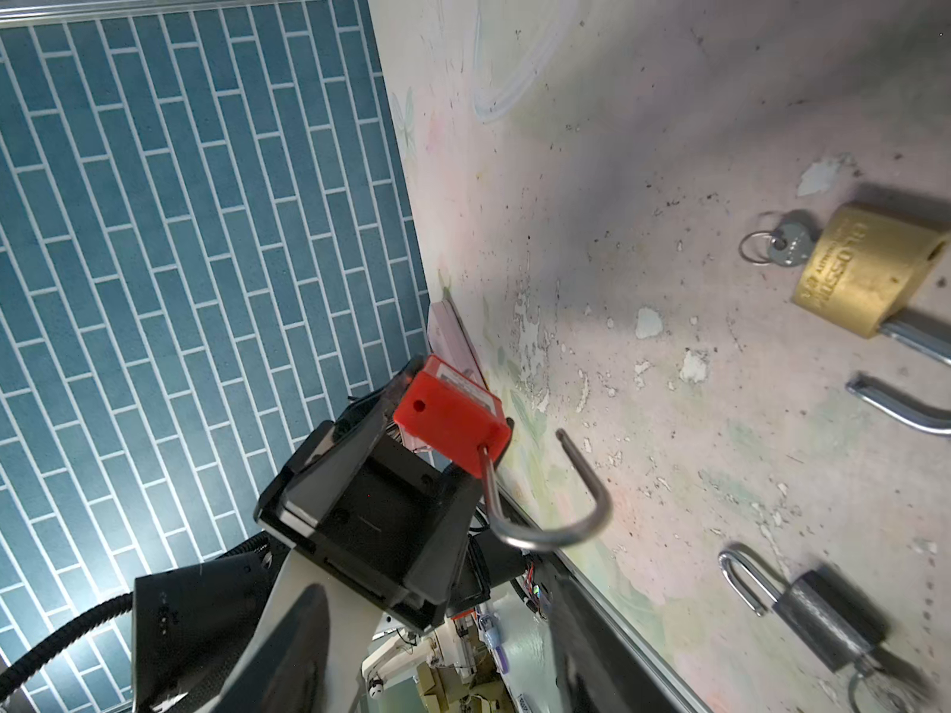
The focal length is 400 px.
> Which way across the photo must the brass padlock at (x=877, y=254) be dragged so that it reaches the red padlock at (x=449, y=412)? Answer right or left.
left
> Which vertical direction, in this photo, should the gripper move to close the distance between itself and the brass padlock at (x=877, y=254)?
up
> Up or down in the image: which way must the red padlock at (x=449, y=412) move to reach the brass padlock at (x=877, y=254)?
up
